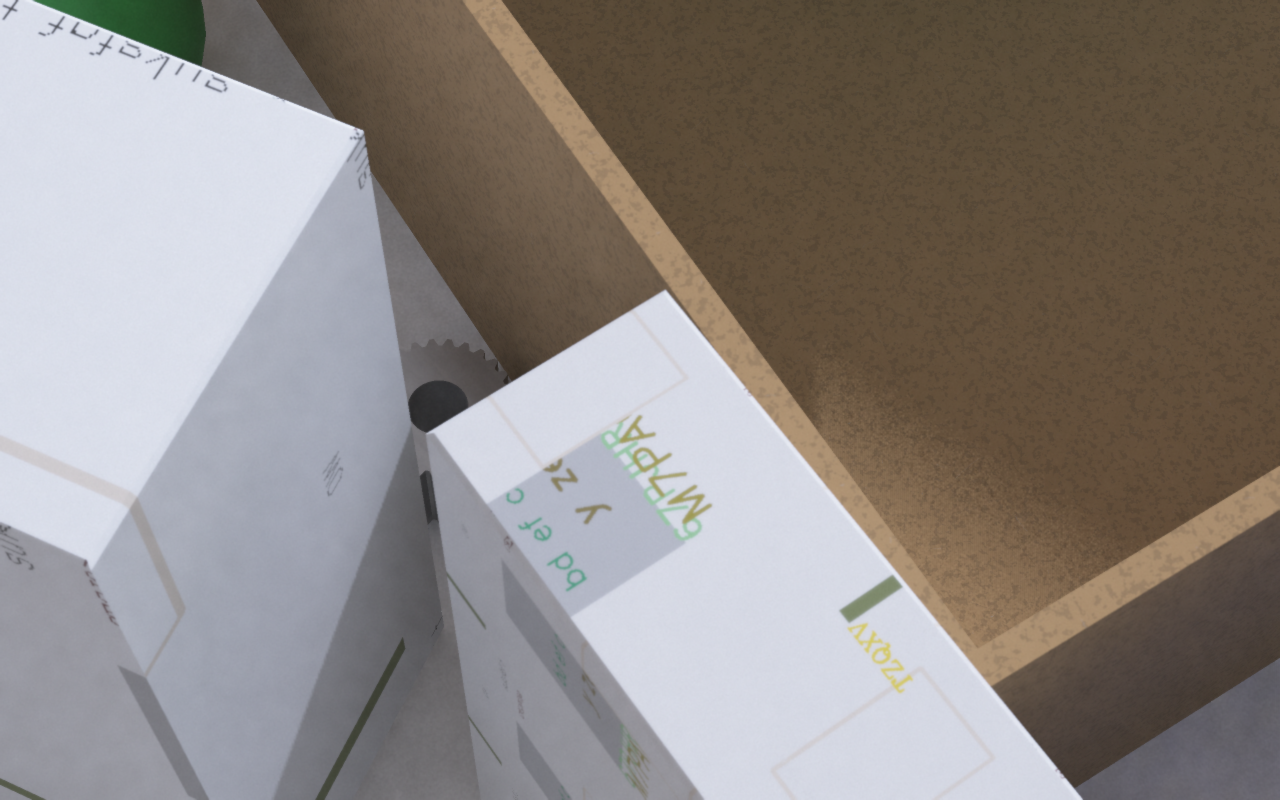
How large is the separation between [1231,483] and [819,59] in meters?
0.14

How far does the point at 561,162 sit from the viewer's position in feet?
1.16

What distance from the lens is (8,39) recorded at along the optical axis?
0.29 metres

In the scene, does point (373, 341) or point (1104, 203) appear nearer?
point (373, 341)

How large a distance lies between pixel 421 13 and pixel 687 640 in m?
0.16

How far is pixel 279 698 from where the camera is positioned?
345 mm

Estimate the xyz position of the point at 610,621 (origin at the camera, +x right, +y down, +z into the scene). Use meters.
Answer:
(-0.004, 0.027, 0.262)

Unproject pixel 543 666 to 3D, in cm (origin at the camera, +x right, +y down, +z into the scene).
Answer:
(-1.3, 3.5, 28.8)

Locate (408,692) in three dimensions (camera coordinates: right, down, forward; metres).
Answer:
(-0.046, 0.058, 0.427)

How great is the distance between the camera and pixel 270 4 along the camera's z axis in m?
0.49

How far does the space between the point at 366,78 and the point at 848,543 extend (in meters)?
0.21

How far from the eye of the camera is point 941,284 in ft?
1.55

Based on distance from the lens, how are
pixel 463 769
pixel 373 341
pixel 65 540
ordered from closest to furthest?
pixel 65 540
pixel 373 341
pixel 463 769

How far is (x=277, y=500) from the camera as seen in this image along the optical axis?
1.005ft

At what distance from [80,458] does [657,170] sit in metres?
0.24

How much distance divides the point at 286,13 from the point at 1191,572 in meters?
0.26

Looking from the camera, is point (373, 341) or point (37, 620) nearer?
point (37, 620)

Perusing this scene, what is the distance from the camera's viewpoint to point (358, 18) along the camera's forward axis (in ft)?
1.40

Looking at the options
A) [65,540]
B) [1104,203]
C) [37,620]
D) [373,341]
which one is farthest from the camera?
[1104,203]

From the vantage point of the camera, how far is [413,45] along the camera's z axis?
1.314 ft

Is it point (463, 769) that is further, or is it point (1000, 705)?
point (463, 769)

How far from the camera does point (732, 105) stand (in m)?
0.49

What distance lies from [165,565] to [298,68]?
0.803 feet
